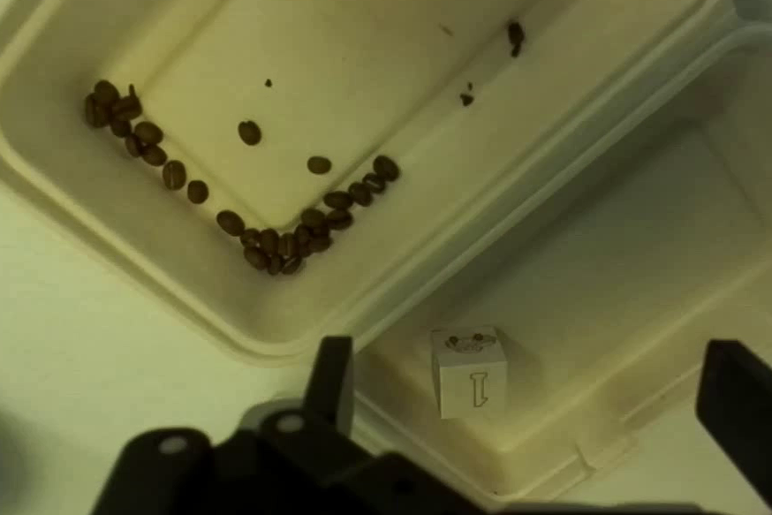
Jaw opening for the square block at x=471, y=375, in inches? I'd estimate 1.3 in.
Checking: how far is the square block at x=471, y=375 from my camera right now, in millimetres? Close to 283 mm.
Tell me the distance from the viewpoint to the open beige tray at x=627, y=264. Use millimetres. It's 301 mm away.
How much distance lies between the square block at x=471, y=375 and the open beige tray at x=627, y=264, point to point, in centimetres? About 9.1 cm, straight-line.
